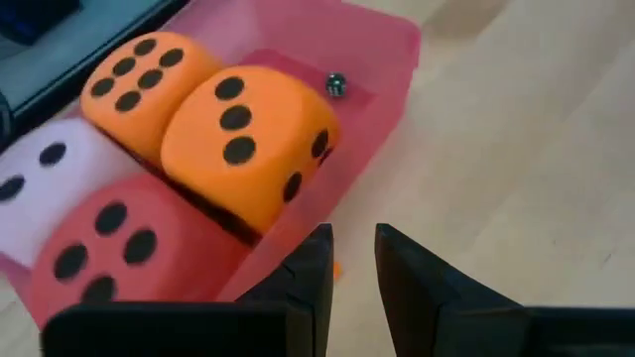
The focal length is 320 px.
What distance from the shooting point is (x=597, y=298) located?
19.1 cm

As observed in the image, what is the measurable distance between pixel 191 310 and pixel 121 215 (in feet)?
0.486

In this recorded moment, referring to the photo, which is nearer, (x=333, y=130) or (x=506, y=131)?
(x=333, y=130)

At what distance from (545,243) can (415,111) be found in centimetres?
13.2

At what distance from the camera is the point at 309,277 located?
2.68 inches

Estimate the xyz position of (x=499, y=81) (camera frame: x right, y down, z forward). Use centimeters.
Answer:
(14.8, -8.2, 26.3)

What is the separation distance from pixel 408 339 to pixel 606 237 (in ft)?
0.680

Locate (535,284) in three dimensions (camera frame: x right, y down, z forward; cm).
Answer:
(13.5, 6.5, 20.0)

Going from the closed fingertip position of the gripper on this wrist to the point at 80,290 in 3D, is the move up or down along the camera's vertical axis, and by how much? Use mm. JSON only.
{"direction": "down", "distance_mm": 31}

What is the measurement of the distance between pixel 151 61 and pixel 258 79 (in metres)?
0.085

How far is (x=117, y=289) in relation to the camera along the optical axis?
5.57 inches

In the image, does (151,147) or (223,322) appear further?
(151,147)

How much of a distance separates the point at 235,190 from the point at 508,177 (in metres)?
0.190

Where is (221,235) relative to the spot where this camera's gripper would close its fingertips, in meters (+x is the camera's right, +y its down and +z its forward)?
(-0.061, 0.009, 0.056)

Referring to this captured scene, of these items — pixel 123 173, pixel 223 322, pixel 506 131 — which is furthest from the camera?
pixel 506 131

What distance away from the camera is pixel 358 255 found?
8.81 inches

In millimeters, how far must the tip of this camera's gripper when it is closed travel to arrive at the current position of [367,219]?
126

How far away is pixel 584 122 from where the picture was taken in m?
0.237

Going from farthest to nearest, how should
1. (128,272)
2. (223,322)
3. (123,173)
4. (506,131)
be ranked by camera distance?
(506,131)
(123,173)
(128,272)
(223,322)

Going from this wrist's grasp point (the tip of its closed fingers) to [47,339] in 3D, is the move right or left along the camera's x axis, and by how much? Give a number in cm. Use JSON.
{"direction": "left", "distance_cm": 4.2}

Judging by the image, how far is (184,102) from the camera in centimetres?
19.2

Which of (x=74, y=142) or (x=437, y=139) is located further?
(x=437, y=139)

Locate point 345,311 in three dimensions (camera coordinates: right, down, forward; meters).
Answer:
(0.017, 0.086, 0.210)

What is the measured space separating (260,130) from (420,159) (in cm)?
13.1

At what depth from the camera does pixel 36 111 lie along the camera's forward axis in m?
0.324

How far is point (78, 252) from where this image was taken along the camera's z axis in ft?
0.506

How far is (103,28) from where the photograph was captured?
0.374 m
